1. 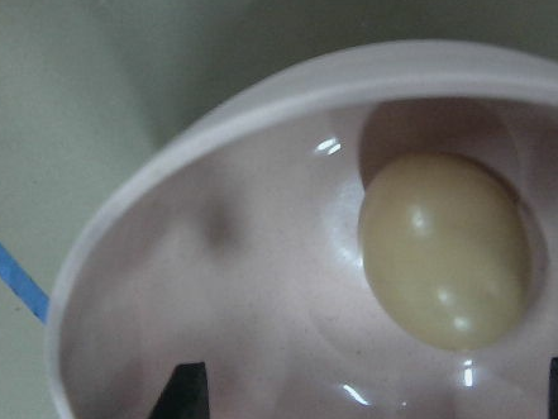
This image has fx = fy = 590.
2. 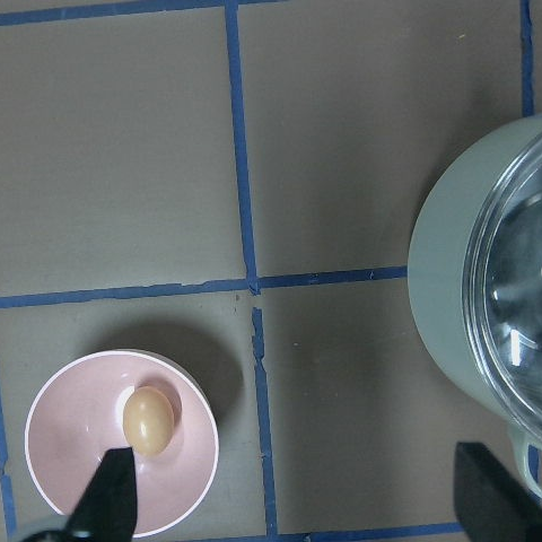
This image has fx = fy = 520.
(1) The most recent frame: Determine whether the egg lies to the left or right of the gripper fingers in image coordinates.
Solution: left
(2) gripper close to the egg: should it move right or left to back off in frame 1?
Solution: left
